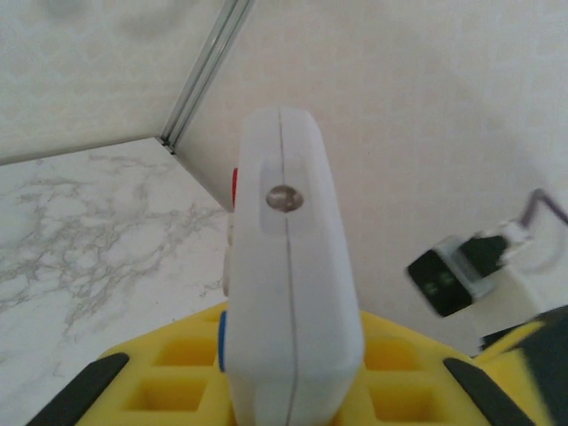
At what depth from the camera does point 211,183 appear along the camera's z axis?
2.602ft

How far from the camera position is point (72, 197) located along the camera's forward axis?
0.546 metres

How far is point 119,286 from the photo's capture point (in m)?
0.494

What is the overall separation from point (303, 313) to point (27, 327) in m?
0.476

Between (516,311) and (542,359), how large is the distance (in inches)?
3.66

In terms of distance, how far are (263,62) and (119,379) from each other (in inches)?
27.60

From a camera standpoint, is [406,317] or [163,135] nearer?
[406,317]

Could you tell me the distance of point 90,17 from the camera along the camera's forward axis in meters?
0.463

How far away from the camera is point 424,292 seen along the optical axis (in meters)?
0.236

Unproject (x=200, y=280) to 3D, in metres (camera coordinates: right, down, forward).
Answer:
(-0.139, 0.115, 0.584)

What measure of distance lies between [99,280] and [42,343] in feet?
0.350

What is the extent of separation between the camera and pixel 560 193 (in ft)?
1.736

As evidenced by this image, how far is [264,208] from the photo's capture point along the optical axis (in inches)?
2.33

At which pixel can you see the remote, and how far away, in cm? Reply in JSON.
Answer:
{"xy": [290, 266], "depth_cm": 5.1}

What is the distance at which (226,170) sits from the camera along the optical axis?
31.52 inches

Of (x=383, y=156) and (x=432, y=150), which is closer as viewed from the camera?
(x=432, y=150)

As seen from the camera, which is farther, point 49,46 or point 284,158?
point 49,46

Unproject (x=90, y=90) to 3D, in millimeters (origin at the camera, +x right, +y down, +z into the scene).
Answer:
(-309, -196, 555)
